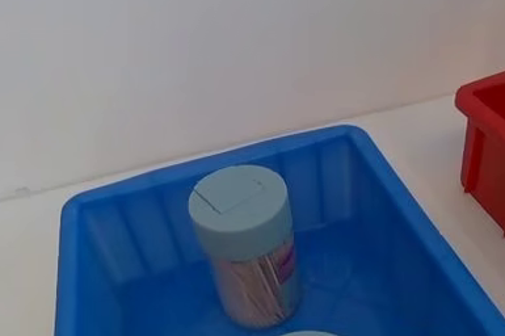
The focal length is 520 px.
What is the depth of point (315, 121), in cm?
42.6
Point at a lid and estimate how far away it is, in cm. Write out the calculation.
Position in the image: (238, 206)
Endpoints: (193, 220), (287, 205)
Size in the image = √((287 − 193)² + (220 − 205)²) = 95 px
Real size ≈ 4.4 cm
Distance = focal length × real size ÷ size in the image = 520 × 4.4 ÷ 95 = 24.1 cm
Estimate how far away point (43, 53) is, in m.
0.330
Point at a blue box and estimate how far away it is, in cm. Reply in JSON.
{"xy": [138, 313], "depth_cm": 30.4}
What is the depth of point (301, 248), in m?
0.328
